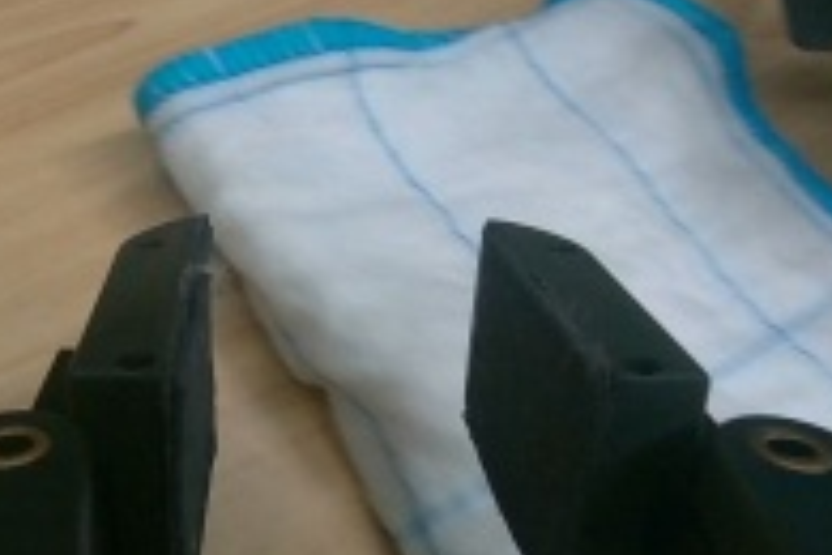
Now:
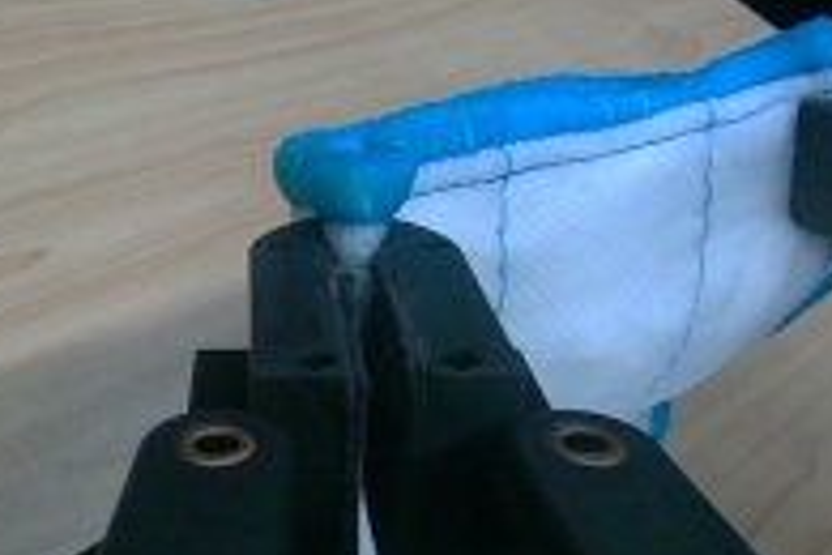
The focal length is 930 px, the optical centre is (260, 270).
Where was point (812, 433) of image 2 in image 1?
out of view
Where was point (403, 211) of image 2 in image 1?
moved
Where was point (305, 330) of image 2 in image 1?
on the gripper
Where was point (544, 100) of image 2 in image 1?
moved
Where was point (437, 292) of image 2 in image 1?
on the gripper
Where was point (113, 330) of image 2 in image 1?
hidden
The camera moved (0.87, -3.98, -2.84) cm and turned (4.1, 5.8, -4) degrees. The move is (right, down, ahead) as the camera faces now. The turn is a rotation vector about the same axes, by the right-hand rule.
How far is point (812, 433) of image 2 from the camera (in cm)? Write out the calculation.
Same point in image 1: out of view, so can't triangulate
Estimated depth ≈ 27.3 cm
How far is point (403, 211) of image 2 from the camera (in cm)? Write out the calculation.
Same point in image 1: it moved, so can't triangulate
Estimated depth ≈ 10.4 cm
